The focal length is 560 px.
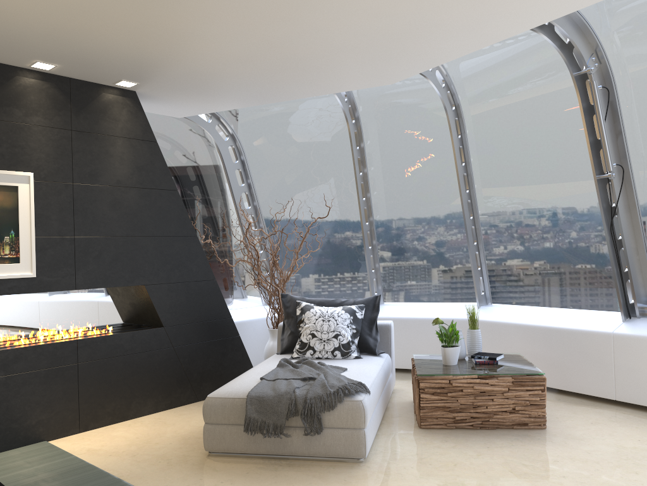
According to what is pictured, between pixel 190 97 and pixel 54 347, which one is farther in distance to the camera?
pixel 190 97

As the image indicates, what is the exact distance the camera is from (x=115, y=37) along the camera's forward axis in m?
3.80

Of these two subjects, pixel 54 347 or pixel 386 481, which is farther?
pixel 54 347

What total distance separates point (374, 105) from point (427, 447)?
371cm

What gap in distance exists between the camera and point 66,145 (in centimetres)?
455

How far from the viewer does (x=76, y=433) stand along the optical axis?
4523mm

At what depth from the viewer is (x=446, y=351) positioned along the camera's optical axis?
4.64m

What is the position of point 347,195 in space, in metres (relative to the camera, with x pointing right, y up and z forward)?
(0.29, 0.57, 6.73)

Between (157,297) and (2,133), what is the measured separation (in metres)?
1.83

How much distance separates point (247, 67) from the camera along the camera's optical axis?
14.8ft

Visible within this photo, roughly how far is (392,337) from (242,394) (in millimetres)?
2026

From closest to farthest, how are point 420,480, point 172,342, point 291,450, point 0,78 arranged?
point 420,480
point 291,450
point 0,78
point 172,342

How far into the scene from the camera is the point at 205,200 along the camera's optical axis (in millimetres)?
6687

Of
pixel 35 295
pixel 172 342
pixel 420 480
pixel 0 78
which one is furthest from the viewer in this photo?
pixel 172 342

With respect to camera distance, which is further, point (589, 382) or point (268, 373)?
point (589, 382)

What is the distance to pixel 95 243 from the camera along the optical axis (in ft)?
15.4

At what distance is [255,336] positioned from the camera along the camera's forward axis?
6740 mm

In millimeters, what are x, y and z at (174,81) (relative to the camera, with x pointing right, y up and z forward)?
(-1273, 1381, 4793)

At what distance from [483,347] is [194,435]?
10.2ft

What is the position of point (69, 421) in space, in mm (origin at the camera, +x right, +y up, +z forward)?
(-2036, -1424, 4487)

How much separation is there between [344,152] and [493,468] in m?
4.03

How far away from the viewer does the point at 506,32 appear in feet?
13.0

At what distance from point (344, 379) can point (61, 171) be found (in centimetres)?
279
